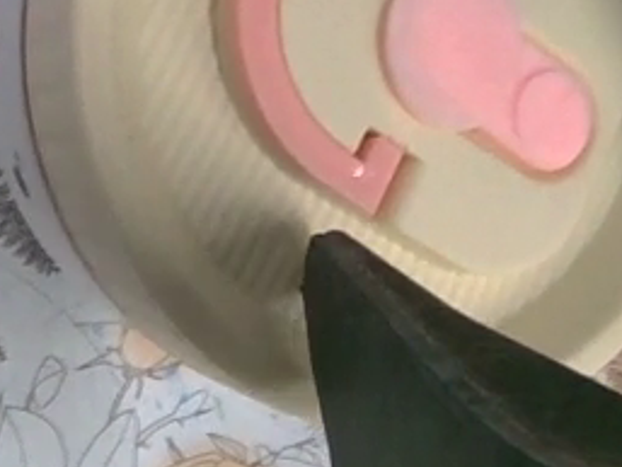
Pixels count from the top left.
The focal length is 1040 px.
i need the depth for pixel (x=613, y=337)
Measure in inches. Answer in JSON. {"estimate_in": 6.9}
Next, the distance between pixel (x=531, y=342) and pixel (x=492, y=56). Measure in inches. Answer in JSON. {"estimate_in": 1.7}
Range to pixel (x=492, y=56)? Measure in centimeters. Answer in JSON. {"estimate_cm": 15.9}
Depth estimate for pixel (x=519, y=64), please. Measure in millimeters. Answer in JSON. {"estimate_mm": 162}
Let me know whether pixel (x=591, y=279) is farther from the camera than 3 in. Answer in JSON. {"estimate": true}
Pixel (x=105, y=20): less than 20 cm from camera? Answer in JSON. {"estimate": true}
